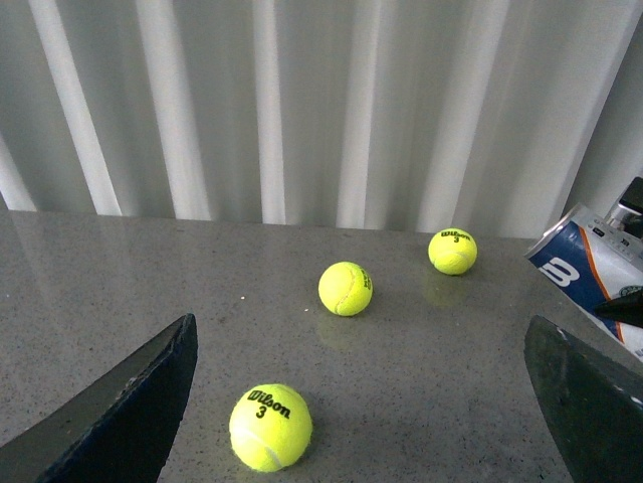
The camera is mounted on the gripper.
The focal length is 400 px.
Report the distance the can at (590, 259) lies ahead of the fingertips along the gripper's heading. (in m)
About 0.167 m.
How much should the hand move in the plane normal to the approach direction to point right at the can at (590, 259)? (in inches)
It's 7.3 in right and 3.2 in down.
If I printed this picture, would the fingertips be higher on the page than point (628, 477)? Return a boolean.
True.
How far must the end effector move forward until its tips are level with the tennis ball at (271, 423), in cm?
The tennis ball at (271, 423): 12.4 cm.
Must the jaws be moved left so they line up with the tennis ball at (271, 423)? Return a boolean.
true
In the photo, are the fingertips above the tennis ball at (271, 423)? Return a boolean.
True.
